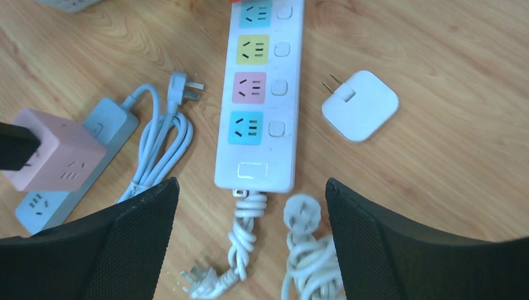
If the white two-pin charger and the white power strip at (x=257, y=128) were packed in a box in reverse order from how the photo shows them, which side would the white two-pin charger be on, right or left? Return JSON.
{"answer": "left"}
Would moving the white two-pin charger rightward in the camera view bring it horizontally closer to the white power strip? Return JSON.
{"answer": "no"}
